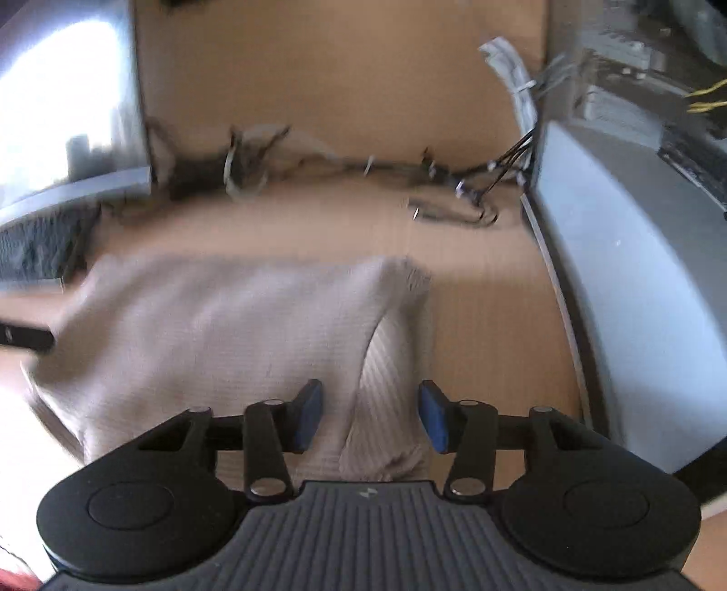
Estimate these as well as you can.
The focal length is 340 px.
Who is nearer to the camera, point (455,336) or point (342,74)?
point (455,336)
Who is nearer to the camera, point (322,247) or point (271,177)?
point (322,247)
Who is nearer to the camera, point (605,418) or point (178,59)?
point (605,418)
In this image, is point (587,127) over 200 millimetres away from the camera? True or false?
true
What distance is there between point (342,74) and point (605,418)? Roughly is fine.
434 millimetres
